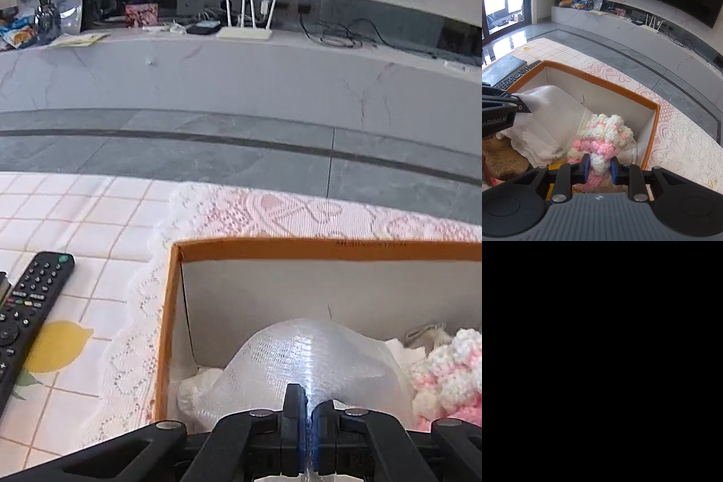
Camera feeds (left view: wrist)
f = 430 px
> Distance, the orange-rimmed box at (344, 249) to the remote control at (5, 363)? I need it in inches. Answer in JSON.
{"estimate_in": 9.7}
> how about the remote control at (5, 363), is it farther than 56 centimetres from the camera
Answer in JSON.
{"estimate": false}
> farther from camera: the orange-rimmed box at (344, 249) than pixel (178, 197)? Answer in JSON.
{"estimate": false}
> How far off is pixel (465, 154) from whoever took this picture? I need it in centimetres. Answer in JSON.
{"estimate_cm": 143.2}
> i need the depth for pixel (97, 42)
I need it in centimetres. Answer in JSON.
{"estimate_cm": 149.4}
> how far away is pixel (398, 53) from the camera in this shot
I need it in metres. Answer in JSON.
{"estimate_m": 1.416}
